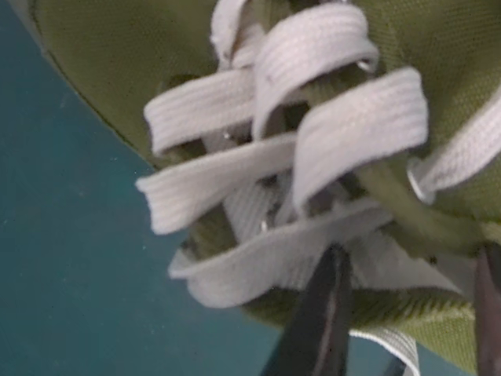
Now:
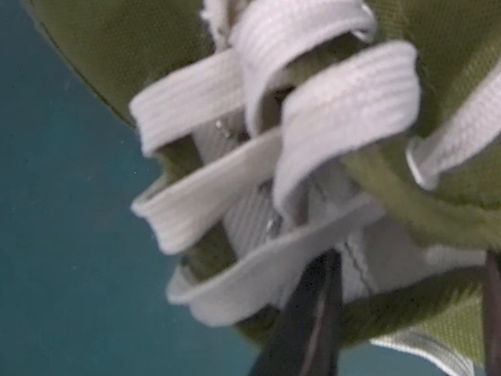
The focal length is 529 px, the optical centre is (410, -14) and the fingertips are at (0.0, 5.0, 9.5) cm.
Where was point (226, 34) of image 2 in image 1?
[230, 57]
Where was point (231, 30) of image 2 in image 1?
[235, 54]
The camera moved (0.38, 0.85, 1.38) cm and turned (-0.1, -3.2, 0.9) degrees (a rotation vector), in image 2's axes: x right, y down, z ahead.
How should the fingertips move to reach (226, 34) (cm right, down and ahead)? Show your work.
In image 1: (230, 57)
Lens distortion: small
Without the rotation = (230, 57) rotated by (0.1, 3.2, -0.9) degrees = (264, 57)
Disparity in x = 264 − 226 = 38 px
Pixels from centre = 264 − 410 = -146 px
Depth = (focal length × move right − pixels from centre × move ahead) / disparity = (529 × 0.38 − (-146) × 1.38) / 38 = (201.02 − (-201.48)) / 38 = 402.5 / 38 = 10.6 cm
Right of the camera = (x − centre x) × depth / focal length = (226 − 410) × 10.6 / 529 = -3.7 cm
Down from the camera = (y − centre y) × depth / focal length = (34 − (-14)) × 10.6 / 529 = 1.0 cm
From the fingertips = (right, down, depth) − fingertips = (-3.7, 1.0, 10.6) − (0.0, 5.0, 9.5) = (-3.7, -4.0, 1.1) cm
If I closed now, would that point be between the fingertips? no
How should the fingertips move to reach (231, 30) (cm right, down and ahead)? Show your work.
In image 1: (235, 54)
Lens distortion: small
Without the rotation = (235, 54) rotated by (0.1, 3.2, -0.9) degrees = (268, 54)
Disparity in x = 268 − 231 = 37 px
Pixels from centre = 268 − 410 = -142 px
Depth = (focal length × move right − pixels from centre × move ahead) / disparity = (529 × 0.38 − (-142) × 1.38) / 37 = (201.02 − (-195.96)) / 37 = 396.98 / 37 = 10.7 cm
Right of the camera = (x − centre x) × depth / focal length = (231 − 410) × 10.7 / 529 = -3.6 cm
Down from the camera = (y − centre y) × depth / focal length = (30 − (-14)) × 10.7 / 529 = 0.9 cm
From the fingertips = (right, down, depth) − fingertips = (-3.6, 0.9, 10.7) − (0.0, 5.0, 9.5) = (-3.6, -4.1, 1.2) cm
If I closed now, would that point be between the fingertips? no
